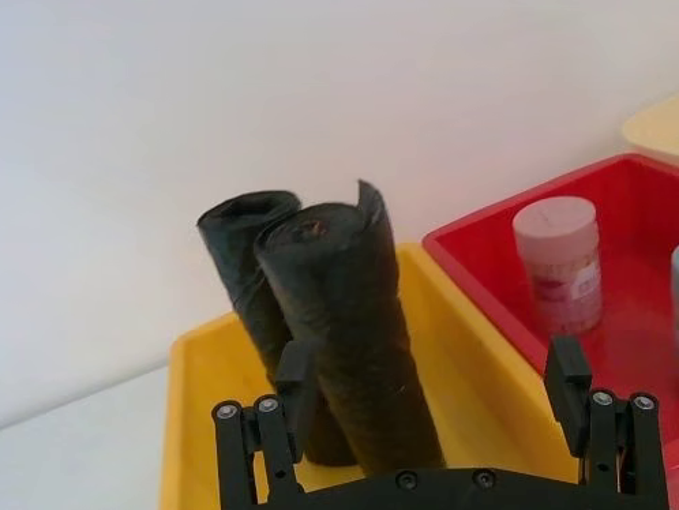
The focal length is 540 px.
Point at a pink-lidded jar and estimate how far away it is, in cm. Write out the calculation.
Position in the image: (555, 229)
Opposite edges: (527, 270), (599, 261)
Size in the image = sqrt((599 - 527)^2 + (270 - 261)^2) = 73 px
Physical size: about 4.5 cm
Depth = focal length * physical size / size in the image = 540 * 4.5 / 73 = 33.3 cm
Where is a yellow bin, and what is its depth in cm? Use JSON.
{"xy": [486, 393], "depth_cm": 30.6}
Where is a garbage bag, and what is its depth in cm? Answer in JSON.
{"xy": [231, 227], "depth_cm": 23.6}
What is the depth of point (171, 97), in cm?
35.2
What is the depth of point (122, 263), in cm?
38.6
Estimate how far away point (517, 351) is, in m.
0.262
